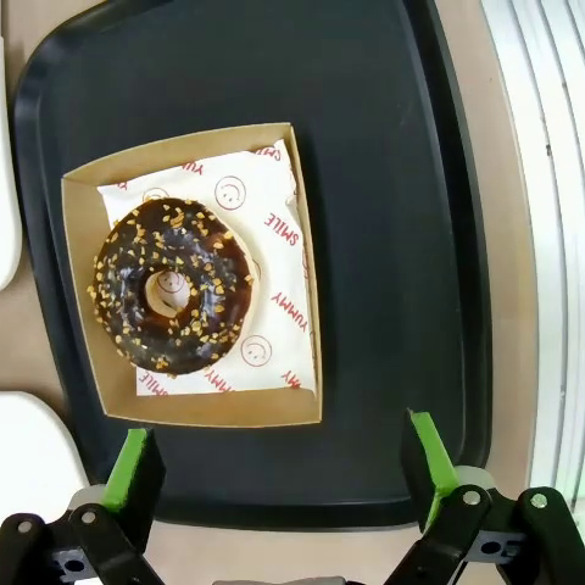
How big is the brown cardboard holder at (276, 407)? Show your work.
Physical size ≈ 15.6 cm
Edge pixels: (176, 138), (212, 426)
Apparent size = √((212 − 176)² + (426 − 138)²) = 290 px
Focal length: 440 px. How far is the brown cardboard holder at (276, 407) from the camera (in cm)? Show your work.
Distance = focal length × physical size / apparent size = 440 × 15.6 / 290 = 23.7 cm
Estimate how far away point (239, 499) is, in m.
0.279
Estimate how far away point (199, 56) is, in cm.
22.8
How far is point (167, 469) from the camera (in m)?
0.291
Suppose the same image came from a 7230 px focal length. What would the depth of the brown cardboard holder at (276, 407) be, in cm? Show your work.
Distance = focal length × physical size / apparent size = 7230 × 15.6 / 290 = 388.9 cm
